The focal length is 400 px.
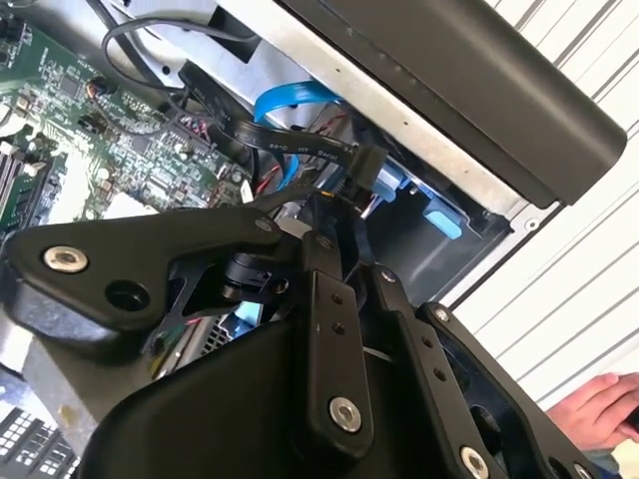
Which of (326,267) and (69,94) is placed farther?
(69,94)

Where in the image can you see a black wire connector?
(362, 165)

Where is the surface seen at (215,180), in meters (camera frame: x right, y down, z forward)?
(-0.078, -0.044, 0.302)

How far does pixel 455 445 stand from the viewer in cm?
6.9

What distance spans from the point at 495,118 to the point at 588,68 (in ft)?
0.659

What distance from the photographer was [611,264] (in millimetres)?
330

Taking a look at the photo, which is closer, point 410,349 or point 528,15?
point 410,349

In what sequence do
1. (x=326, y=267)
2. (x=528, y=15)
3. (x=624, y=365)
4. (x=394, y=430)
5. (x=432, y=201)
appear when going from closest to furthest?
(x=394, y=430) → (x=326, y=267) → (x=432, y=201) → (x=528, y=15) → (x=624, y=365)

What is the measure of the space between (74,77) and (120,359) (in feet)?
0.923

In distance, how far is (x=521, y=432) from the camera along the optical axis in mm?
88

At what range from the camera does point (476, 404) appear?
0.339ft

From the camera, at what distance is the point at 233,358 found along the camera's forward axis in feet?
0.249

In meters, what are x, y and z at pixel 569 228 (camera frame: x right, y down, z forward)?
(0.205, -0.008, 0.319)

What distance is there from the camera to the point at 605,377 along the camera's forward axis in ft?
1.721

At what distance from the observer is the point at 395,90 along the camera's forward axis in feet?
0.420

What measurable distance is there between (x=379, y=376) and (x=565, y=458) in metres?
0.042

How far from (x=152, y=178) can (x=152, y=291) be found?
0.255 m

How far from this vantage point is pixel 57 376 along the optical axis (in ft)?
0.212
